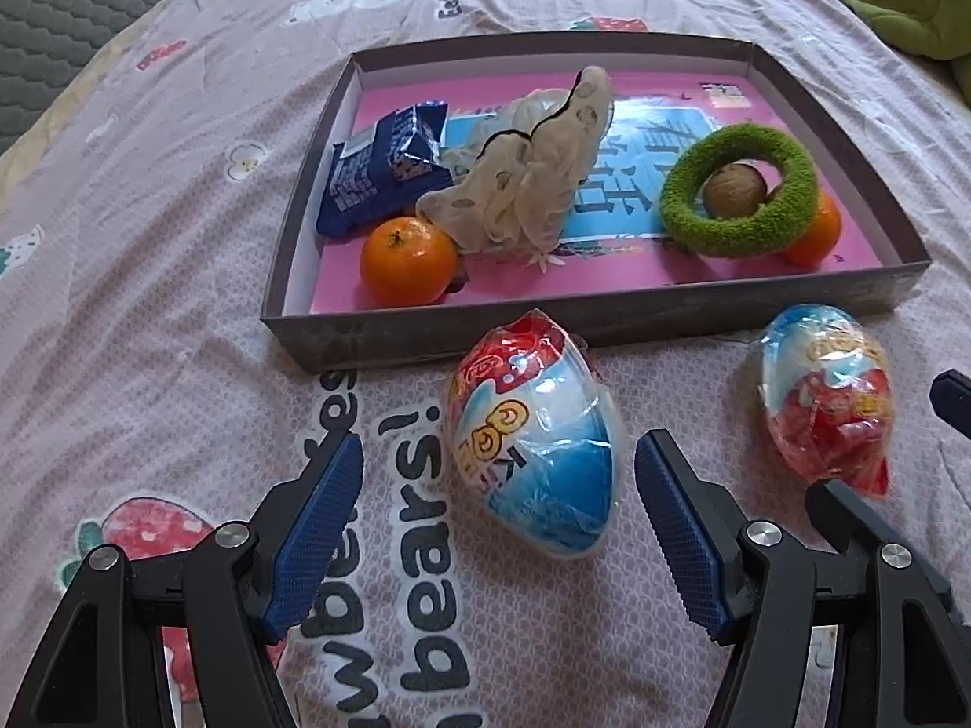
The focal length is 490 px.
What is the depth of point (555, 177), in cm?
18.7
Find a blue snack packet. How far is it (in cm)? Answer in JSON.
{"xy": [386, 165], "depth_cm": 20.4}
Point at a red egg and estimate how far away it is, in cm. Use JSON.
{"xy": [830, 404], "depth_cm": 11.8}
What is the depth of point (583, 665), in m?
0.119
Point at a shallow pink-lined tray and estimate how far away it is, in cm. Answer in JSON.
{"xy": [590, 325], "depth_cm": 17.5}
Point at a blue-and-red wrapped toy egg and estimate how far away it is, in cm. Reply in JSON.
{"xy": [535, 439], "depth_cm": 11.4}
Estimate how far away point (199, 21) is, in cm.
43.5
